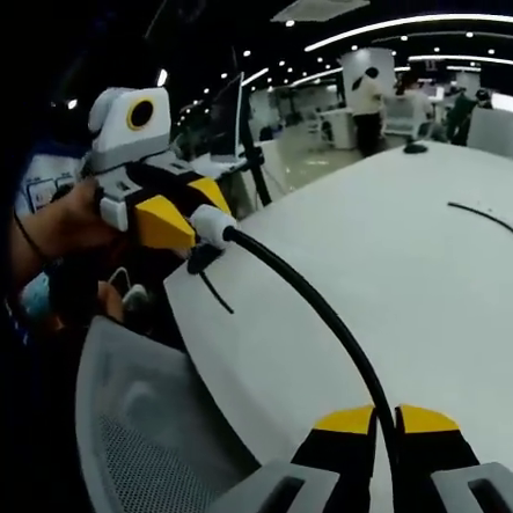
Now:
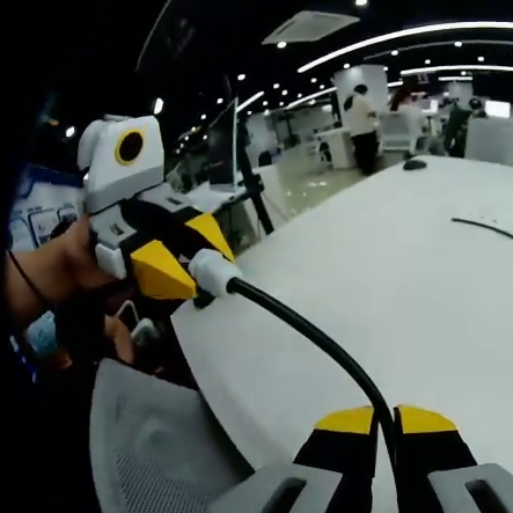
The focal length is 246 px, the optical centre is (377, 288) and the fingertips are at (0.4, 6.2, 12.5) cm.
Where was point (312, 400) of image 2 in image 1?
[301, 369]
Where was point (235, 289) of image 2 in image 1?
[232, 238]
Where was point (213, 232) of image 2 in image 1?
[214, 192]
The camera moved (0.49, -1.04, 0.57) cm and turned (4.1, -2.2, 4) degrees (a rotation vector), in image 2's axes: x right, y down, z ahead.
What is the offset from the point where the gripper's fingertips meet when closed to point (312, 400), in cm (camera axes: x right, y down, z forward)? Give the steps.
Same point in image 1: (301, 369)
Lens distortion: too large to triangulate
Estimated depth ≈ 25.5 cm
Right of the camera ≈ -7.5 cm
Down from the camera ≈ 12.9 cm
Offset = (right, down, depth) - fingertips = (-7.5, 12.9, 25.5) - (0.4, 6.2, 12.5) = (-7.9, 6.7, 13.0) cm
Between the fingers? no
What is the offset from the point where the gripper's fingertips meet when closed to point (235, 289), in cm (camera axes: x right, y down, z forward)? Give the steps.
Same point in image 1: (232, 238)
Lens distortion: too large to triangulate
Estimated depth ≈ 9.8 cm
Right of the camera ≈ -6.4 cm
Down from the camera ≈ 0.0 cm
Offset = (right, down, depth) - fingertips = (-6.4, 0.0, 9.8) - (0.4, 6.2, 12.5) = (-6.8, -6.2, -2.7) cm
Between the fingers? no
